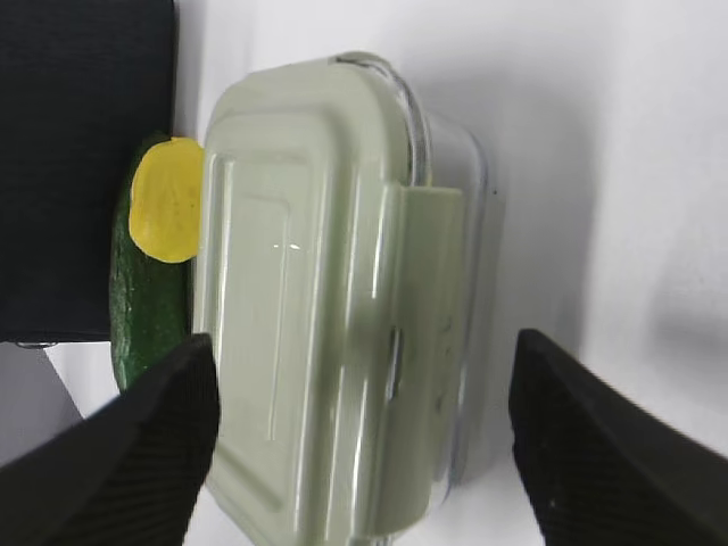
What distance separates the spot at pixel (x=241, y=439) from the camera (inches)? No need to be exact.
7 in.

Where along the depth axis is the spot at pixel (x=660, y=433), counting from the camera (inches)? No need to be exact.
3 in.

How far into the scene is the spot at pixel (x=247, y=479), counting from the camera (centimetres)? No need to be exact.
17 cm.

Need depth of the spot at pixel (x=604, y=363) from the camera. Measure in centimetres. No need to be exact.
15 cm.

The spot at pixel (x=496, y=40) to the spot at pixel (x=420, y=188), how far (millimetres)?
72 mm.

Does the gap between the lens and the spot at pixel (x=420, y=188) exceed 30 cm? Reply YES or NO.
NO.

